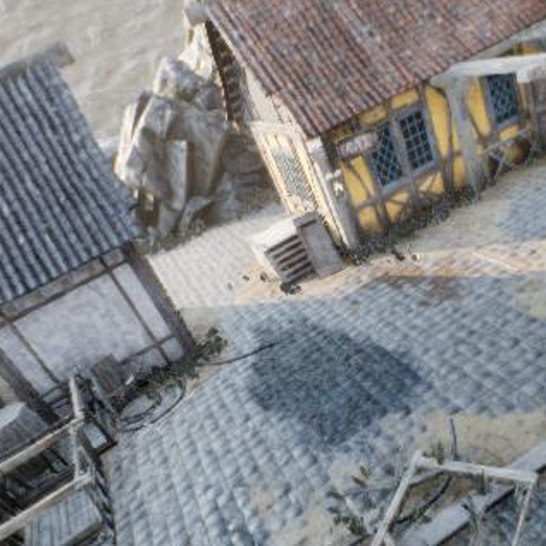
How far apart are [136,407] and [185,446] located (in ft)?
7.22

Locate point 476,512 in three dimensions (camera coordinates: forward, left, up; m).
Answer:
(5.57, -2.24, -2.63)

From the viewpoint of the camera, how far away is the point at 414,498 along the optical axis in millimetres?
6168

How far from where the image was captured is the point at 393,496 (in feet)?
20.7

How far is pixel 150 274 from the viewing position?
11195 millimetres

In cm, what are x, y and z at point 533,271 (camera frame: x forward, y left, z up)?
(925, -457, 1)

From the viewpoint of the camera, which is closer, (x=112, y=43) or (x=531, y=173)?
(x=531, y=173)

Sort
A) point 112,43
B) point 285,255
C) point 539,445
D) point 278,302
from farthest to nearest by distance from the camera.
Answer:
point 112,43, point 285,255, point 278,302, point 539,445

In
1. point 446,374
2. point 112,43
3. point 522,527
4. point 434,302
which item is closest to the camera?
point 522,527

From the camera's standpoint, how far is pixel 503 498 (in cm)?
564

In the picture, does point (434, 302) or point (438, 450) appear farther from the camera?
point (434, 302)

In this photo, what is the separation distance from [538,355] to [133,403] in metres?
7.66

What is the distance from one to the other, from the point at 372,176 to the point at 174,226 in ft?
32.3

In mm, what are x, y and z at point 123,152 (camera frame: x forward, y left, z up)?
(21922, 5406, 4297)

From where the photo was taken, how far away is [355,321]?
10.3 m

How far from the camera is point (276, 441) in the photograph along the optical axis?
323 inches

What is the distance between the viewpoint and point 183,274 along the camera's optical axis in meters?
16.8

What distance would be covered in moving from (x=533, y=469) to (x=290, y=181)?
10227 millimetres

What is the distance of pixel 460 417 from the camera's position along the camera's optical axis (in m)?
6.99

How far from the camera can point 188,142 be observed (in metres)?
19.9

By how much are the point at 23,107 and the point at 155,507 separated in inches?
295

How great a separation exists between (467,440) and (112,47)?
69388 mm

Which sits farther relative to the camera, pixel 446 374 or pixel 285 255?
pixel 285 255
